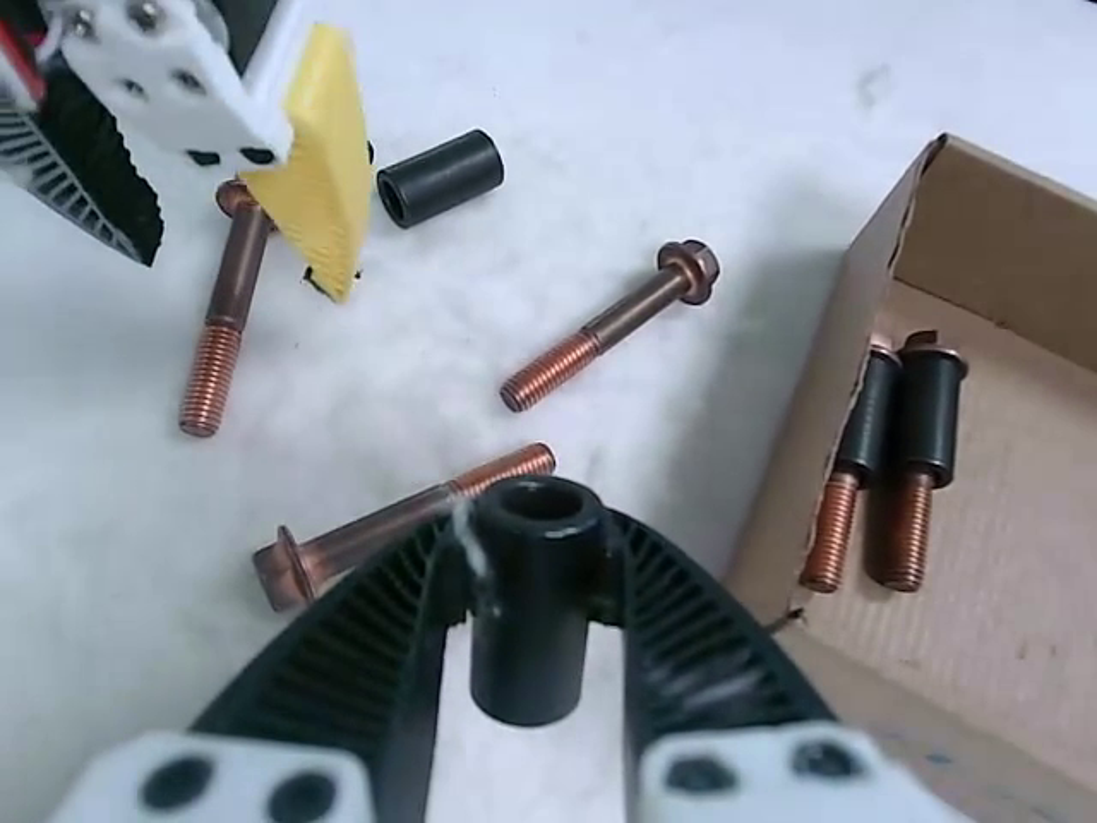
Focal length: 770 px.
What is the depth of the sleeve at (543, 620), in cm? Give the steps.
Actual span ≈ 4.1 cm
Edge pixels: (527, 475), (555, 720)
Span in the image = √((555 − 527)² + (720 − 475)²) = 247 px
Depth = focal length × actual span / span in the image = 770 × 4.1 / 247 = 12.8 cm
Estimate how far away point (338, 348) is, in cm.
21.0
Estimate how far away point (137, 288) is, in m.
0.207
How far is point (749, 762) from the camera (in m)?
0.076
